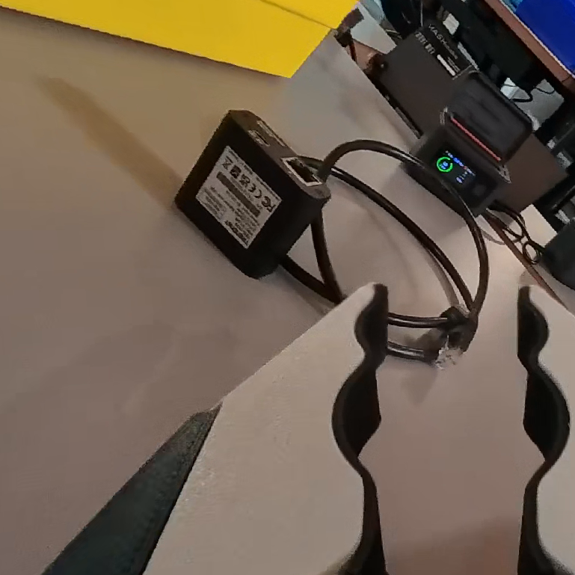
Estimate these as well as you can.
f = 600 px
Q1. how about the surface at column 6, row 421, is it farther than 12 cm from the camera
A: No
B: Yes
A1. B

Q2. Camera distance of the surface at column 497, row 386?
A: 16.2 cm
B: 33.9 cm
C: 3.7 cm
D: 7.8 cm
A2. B

Q3. Would you say the surface at column 523, row 558 is behind the surface at column 209, row 380, depth-wise, from the camera's view?
A: Yes
B: No
A3. B

